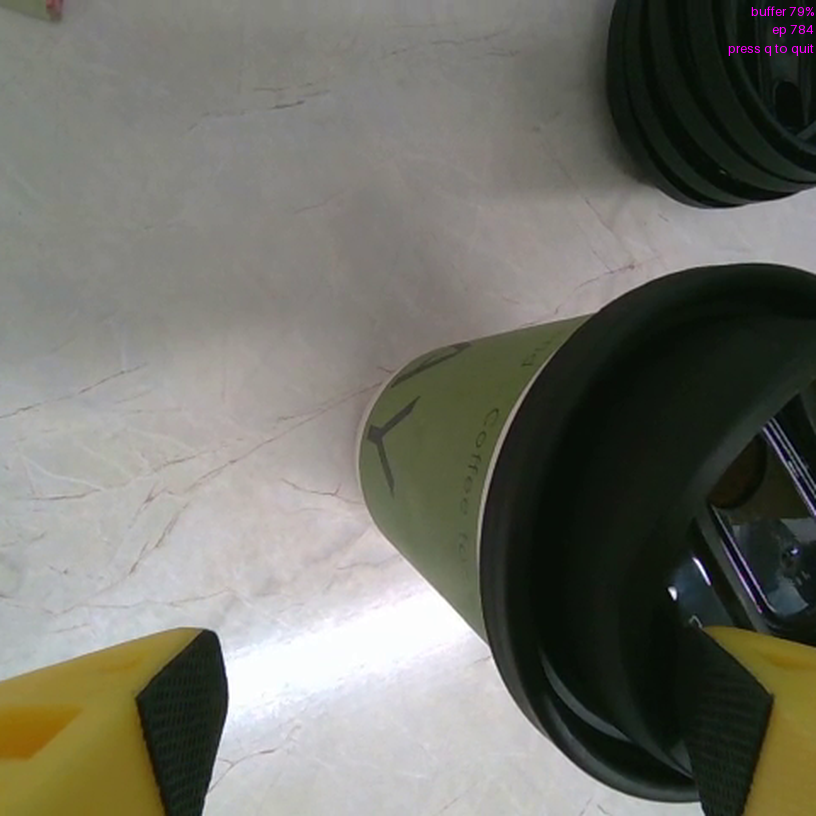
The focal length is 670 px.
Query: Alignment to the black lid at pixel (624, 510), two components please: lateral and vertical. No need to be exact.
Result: right: 22 mm, up: 23 mm
